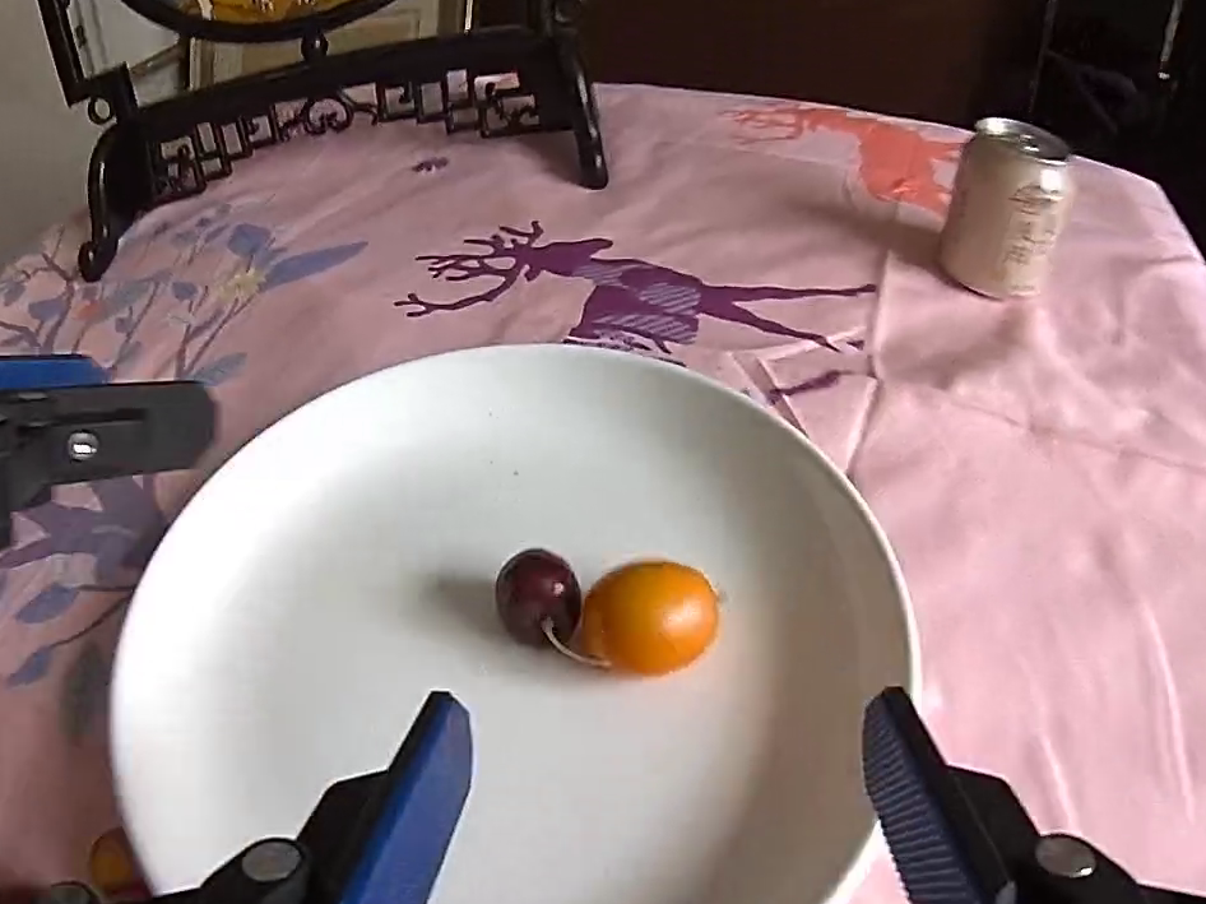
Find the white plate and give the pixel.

(302,568)

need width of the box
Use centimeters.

Not in view

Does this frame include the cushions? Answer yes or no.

No

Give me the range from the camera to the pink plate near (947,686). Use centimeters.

Not in frame

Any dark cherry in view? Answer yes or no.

Yes

